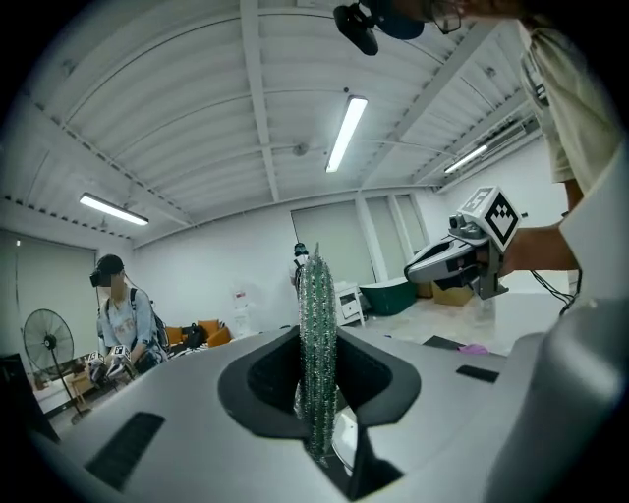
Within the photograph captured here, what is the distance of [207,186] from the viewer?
2.013 metres

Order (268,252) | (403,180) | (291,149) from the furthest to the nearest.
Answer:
1. (403,180)
2. (268,252)
3. (291,149)

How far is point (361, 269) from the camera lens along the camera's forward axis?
126.76 inches

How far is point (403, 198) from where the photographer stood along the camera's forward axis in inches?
142.29

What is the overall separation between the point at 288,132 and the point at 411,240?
11.830 ft

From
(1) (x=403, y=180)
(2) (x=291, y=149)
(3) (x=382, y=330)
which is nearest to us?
(2) (x=291, y=149)

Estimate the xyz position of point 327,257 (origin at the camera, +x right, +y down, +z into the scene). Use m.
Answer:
(0.267, 0.095, 3.129)

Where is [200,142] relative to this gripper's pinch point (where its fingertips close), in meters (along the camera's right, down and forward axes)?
(-1.318, -1.326, 1.105)

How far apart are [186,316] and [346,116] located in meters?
4.191

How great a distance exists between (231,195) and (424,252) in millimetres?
3125

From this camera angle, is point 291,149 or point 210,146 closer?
point 210,146

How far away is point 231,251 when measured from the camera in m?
2.748

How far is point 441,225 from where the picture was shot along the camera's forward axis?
11.450 ft

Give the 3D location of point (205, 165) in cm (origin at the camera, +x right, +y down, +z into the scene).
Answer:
(-149.7, -120.8, 158.8)

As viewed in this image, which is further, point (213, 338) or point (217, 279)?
point (217, 279)

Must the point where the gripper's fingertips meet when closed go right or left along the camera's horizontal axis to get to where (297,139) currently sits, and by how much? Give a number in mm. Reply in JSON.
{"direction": "left", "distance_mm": 233}

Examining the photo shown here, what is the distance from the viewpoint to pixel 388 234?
3.405 m

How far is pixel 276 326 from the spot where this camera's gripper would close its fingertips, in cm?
300.0

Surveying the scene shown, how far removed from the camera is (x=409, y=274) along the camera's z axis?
0.219 m

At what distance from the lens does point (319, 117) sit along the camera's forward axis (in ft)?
4.533

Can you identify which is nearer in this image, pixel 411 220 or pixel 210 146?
pixel 210 146

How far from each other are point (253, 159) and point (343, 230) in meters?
2.264

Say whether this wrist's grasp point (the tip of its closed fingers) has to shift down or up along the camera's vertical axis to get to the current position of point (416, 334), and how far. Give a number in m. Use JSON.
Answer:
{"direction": "down", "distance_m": 1.080}

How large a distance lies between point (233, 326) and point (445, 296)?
12.847 feet

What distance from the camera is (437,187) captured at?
3.541 metres

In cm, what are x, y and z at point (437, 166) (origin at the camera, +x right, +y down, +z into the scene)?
(274.1, -194.9, 247.5)

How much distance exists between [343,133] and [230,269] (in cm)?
290.6
